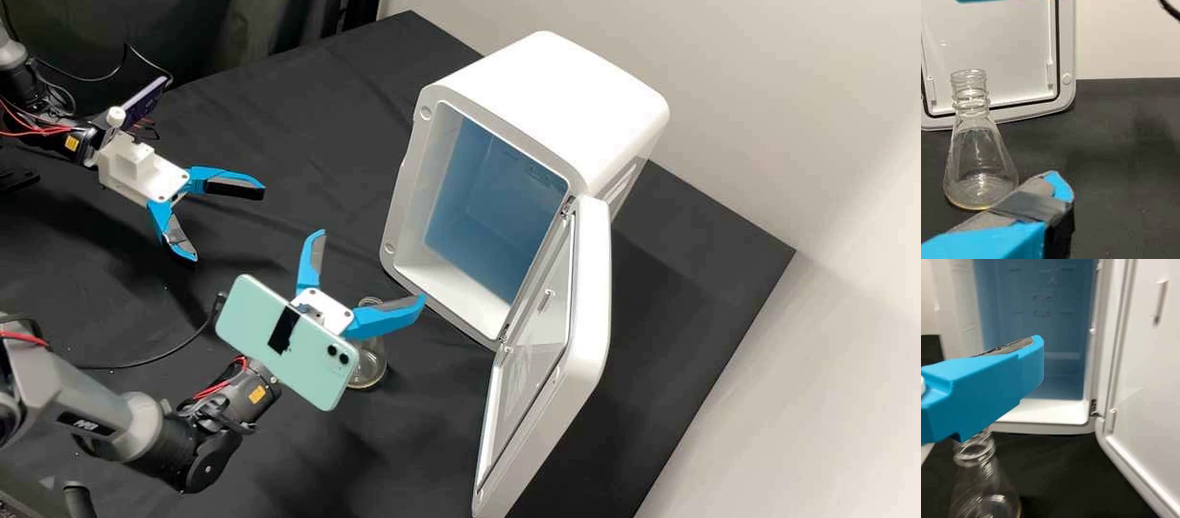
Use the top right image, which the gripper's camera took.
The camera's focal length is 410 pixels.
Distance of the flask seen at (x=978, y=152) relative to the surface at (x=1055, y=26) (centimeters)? 29.2
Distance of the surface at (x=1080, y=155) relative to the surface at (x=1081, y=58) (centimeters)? 32.9
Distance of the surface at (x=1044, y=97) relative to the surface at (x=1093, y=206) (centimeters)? 27.4
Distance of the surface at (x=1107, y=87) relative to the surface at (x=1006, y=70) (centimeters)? 22.2
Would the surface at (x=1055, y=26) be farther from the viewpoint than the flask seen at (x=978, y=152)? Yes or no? yes
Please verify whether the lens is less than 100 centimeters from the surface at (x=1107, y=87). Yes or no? yes
